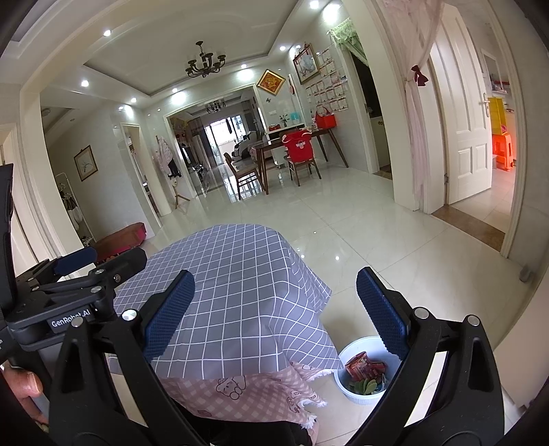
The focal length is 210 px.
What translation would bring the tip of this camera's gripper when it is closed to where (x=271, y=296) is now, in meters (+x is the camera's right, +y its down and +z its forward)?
(-0.009, 0.117, 0.238)

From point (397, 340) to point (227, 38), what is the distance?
3.885 metres

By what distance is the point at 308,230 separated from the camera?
6.485 ft

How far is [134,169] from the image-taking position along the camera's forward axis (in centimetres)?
303.2

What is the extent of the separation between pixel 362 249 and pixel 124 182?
344.1cm

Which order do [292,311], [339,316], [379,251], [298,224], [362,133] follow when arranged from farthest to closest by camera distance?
1. [362,133]
2. [298,224]
3. [379,251]
4. [339,316]
5. [292,311]

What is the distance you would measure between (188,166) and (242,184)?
2.048 meters

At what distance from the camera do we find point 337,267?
1386 mm

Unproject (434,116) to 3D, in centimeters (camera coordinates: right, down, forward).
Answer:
(126.4, -76.7, 121.3)

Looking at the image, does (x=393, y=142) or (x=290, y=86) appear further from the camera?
(x=290, y=86)

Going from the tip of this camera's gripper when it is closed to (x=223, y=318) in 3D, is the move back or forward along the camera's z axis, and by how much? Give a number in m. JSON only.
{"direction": "forward", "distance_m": 0.207}

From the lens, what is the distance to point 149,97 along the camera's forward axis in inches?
134.46

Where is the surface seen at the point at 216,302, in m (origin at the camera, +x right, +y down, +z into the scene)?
(-0.118, 0.179, 0.383)

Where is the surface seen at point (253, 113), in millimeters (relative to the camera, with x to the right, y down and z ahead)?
(-603, -2614, 5142)

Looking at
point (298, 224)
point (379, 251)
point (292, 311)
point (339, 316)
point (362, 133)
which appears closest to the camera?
point (292, 311)

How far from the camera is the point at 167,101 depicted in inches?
153.42

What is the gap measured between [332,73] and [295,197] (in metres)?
1.973

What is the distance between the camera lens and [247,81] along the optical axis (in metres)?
4.152

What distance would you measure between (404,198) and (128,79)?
13.953 ft

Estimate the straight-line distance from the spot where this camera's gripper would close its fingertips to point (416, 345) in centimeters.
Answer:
9.2

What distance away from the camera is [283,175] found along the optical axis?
4.149 metres

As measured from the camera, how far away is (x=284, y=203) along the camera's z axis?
276.2 centimetres

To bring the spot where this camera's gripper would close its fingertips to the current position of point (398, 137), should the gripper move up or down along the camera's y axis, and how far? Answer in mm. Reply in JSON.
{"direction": "up", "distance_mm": 674}

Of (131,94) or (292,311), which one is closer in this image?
(292,311)

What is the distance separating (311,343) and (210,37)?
3.696 m

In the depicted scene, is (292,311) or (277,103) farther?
(277,103)

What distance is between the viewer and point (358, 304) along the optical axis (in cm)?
104.4
